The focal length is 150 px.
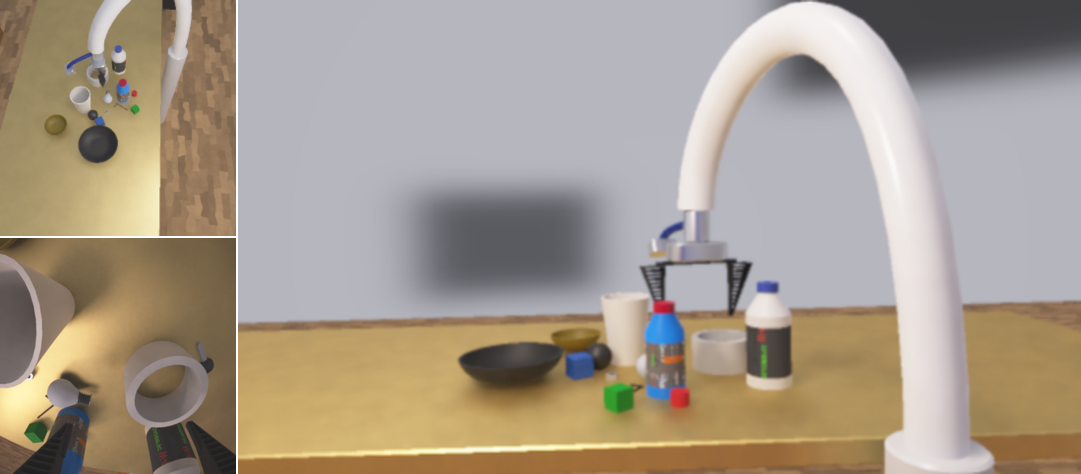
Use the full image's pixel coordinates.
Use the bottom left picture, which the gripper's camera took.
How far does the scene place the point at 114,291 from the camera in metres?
0.155

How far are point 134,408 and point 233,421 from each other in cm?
27.0

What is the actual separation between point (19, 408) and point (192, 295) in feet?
1.023

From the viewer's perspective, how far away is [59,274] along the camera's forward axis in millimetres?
144

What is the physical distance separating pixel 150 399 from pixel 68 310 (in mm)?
156

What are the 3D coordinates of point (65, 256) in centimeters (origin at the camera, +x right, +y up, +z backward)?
(-5.7, 11.1, -13.6)

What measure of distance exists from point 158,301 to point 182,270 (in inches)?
1.94

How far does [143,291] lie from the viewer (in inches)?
6.09

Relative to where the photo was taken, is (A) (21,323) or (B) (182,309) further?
(B) (182,309)

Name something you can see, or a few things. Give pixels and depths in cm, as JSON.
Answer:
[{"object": "bottle", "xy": [76, 438], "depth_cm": 16.7}, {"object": "block", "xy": [36, 432], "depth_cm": 20.6}, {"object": "hex key", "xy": [46, 410], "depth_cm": 21.2}, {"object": "cup", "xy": [7, 318], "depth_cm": 11.3}, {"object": "bulb", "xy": [66, 394], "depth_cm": 16.6}]

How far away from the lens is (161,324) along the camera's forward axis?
0.556 ft

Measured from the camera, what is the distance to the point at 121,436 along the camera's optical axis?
240 millimetres

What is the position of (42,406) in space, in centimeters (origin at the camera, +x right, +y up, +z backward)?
(-12.0, -8.1, -21.2)

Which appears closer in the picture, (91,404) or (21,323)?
(21,323)

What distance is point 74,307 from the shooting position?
0.523ft

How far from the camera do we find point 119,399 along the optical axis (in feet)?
0.679

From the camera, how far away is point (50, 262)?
13.8 cm

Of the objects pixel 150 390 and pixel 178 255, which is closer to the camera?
pixel 178 255
